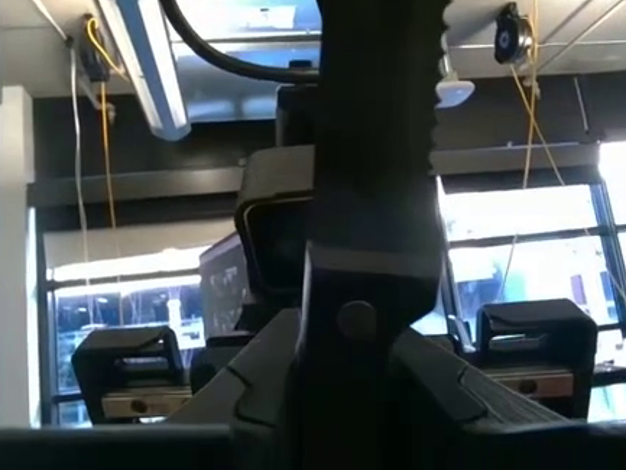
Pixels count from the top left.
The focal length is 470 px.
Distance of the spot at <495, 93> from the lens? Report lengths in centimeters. 414
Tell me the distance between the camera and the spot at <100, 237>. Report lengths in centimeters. 351
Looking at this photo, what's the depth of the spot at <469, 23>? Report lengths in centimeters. 358
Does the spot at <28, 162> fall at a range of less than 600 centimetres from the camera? Yes
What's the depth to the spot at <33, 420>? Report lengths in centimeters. 299
